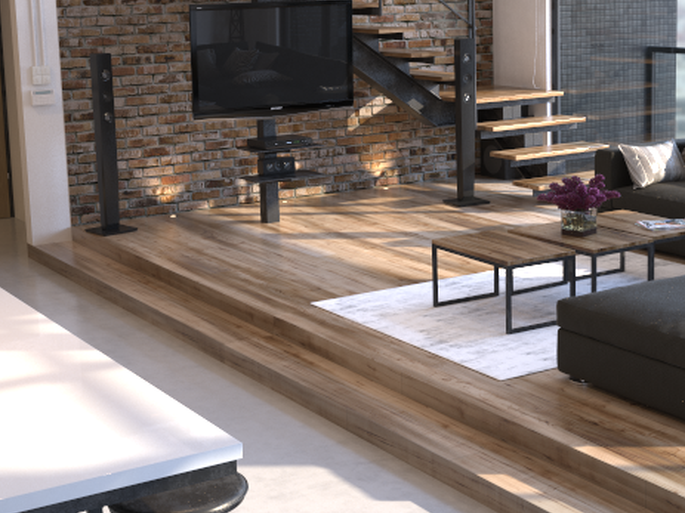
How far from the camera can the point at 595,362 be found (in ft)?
17.1

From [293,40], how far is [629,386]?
4430 millimetres

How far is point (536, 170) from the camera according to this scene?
9.79 meters

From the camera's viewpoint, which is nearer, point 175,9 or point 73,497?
point 73,497

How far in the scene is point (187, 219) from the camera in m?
9.32

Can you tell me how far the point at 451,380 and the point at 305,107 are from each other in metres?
3.81

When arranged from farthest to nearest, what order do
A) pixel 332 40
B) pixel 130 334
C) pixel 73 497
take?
pixel 332 40
pixel 130 334
pixel 73 497

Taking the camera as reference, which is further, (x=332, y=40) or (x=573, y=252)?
(x=332, y=40)

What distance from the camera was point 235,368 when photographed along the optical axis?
6437 mm

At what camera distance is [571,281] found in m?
6.25

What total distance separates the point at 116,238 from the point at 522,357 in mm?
3782

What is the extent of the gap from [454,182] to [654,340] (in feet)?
18.8

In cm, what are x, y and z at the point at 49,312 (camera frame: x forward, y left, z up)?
(768, 169, -32)

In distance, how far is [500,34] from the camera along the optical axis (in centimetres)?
1067

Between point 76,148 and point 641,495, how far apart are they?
5.73 metres

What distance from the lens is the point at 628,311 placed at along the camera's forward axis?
16.7ft

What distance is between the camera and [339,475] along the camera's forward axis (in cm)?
506

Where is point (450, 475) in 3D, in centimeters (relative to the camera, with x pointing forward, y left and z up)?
(489, -40, -81)

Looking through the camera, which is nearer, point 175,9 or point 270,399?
point 270,399

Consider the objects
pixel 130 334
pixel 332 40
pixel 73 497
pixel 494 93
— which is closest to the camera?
pixel 73 497

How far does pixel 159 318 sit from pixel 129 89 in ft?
8.43

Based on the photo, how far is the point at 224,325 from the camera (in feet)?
22.5

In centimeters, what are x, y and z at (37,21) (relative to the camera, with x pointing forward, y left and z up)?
(885, 204, 158)
